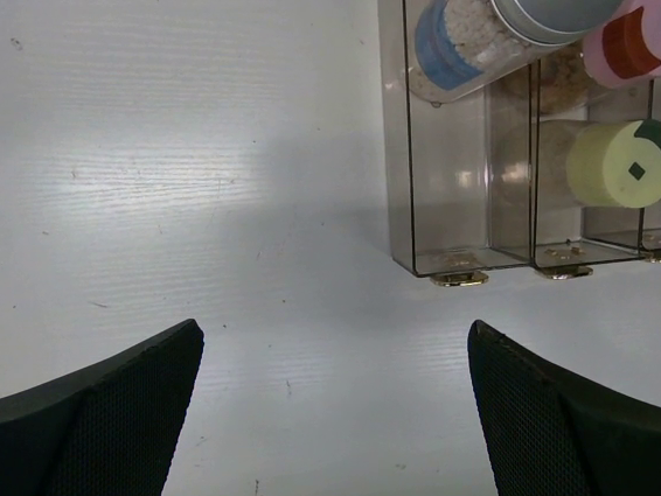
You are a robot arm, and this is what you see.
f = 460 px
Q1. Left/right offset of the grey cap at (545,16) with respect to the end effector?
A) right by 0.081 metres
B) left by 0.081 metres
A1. A

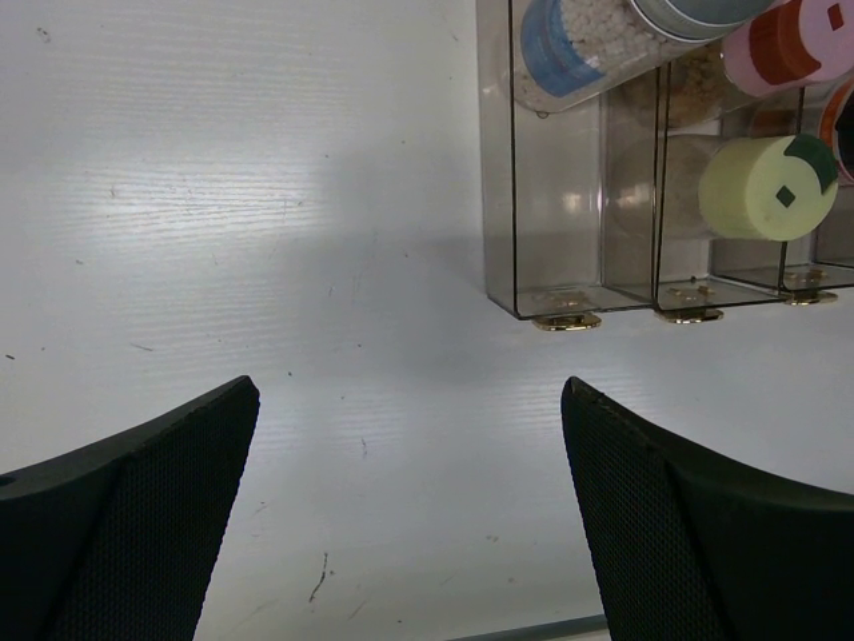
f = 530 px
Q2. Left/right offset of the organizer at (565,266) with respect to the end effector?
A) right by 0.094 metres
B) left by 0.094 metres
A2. A

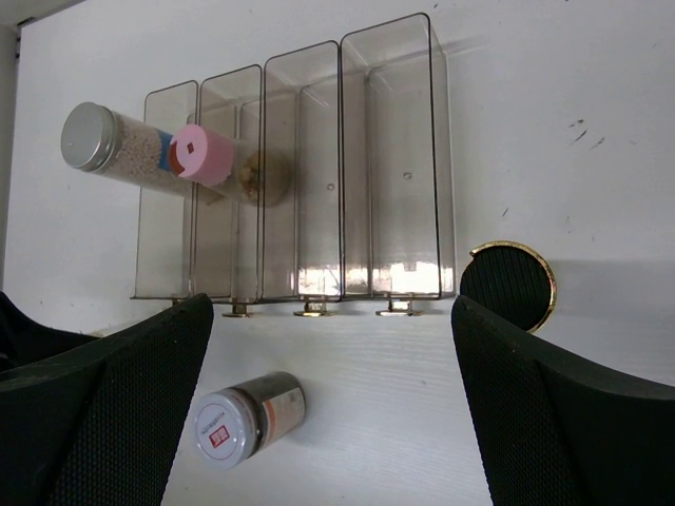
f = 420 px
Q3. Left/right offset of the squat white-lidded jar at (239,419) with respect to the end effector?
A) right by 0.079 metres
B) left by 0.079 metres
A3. B

